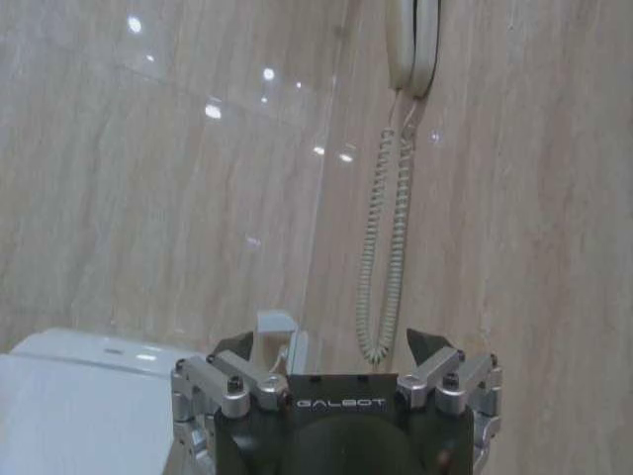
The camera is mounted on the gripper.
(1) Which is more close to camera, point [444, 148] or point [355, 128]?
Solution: point [444, 148]
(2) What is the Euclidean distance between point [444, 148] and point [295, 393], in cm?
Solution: 31.1cm
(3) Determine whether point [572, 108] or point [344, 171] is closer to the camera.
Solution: point [572, 108]
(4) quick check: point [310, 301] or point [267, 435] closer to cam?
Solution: point [267, 435]
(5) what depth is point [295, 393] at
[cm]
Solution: 13.3cm
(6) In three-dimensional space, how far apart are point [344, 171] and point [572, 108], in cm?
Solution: 60.4cm
